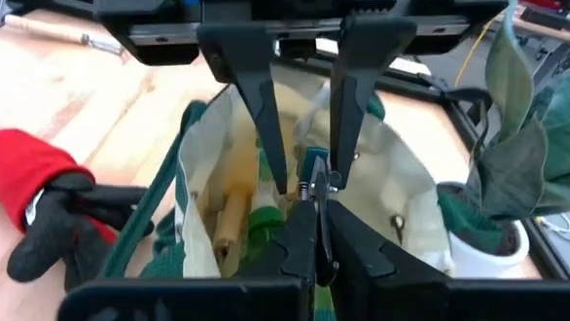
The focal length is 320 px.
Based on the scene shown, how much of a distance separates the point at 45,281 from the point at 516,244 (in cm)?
37.5

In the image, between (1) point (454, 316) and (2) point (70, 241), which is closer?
(1) point (454, 316)

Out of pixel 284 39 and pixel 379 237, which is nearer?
pixel 379 237

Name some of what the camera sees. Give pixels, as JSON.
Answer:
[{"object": "green plastic spray bottle", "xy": [266, 221]}, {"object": "wooden tool handle", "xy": [228, 211]}]

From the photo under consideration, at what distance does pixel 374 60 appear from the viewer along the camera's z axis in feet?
0.474

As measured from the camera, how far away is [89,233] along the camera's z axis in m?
0.214

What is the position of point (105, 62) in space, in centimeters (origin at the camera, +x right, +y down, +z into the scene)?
(-25.7, -14.0, 44.8)

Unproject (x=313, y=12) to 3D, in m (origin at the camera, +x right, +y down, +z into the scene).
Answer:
(0.013, -0.068, 0.145)

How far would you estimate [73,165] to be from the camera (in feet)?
0.788

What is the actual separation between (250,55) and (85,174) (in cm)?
18.5

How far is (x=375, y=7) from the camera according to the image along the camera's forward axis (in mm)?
146

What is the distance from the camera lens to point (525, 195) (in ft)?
0.689

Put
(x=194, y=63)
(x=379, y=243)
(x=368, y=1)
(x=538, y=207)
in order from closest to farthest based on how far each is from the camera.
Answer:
(x=379, y=243) → (x=368, y=1) → (x=538, y=207) → (x=194, y=63)

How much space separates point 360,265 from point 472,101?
0.635 m

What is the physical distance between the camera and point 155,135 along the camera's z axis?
0.365 meters

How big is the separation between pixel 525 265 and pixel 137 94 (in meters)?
0.509

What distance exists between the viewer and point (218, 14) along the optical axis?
0.141 meters

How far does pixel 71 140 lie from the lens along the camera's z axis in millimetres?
331
